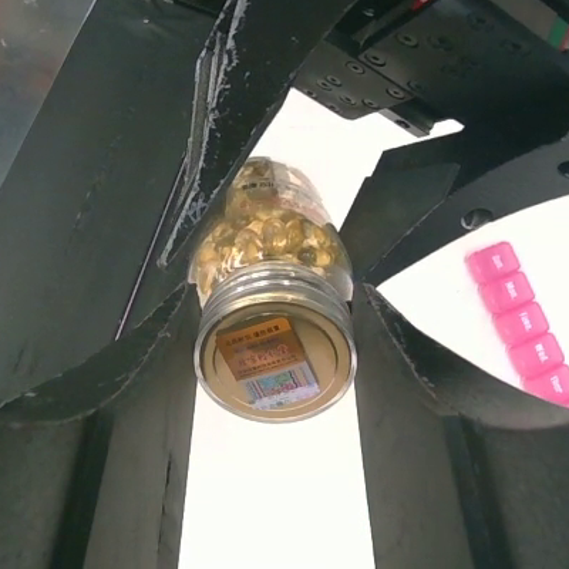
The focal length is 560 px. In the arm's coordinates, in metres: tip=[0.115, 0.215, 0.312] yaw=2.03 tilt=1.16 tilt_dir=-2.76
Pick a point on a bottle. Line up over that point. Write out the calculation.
Bottle: pixel (272, 270)
Spot straight below the gripper: (276, 300)
Error right in the image ≈ -0.003 m
Error up in the image ≈ 0.006 m
Image right, in the arm's axes = (cos(yaw), sin(yaw)) = (cos(2.03), sin(2.03)) = (-0.443, 0.896)
Image up, in the arm's axes = (-sin(yaw), cos(yaw)) = (-0.896, -0.443)
Move = error right × image right + error up × image up = -0.003 × (-0.443, 0.896) + 0.006 × (-0.896, -0.443) = (-0.004, -0.005) m
New position = tip + move = (0.115, 0.215) + (-0.004, -0.005) = (0.111, 0.210) m
Length of the move = √((-0.004)² + (-0.005)²) = 0.006 m
Lined up to begin with (within 0.02 m)? 0.006 < 0.02, so yes
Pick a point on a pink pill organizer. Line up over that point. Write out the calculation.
Pink pill organizer: pixel (505, 292)
Spot straight below the gripper: (276, 300)
Error right in the image ≈ 0.244 m
Error up in the image ≈ 0.057 m
Image right, in the arm's axes = (cos(yaw), sin(yaw)) = (cos(2.03), sin(2.03)) = (-0.443, 0.896)
Image up, in the arm's axes = (-sin(yaw), cos(yaw)) = (-0.896, -0.443)
Move = error right × image right + error up × image up = 0.244 × (-0.443, 0.896) + 0.057 × (-0.896, -0.443) = (-0.159, 0.193) m
New position = tip + move = (0.115, 0.215) + (-0.159, 0.193) = (-0.044, 0.408) m
Length of the move = √((-0.159)² + 0.193²) = 0.250 m
Lined up to begin with (within 0.02 m)? 0.250 ≥ 0.02, so no
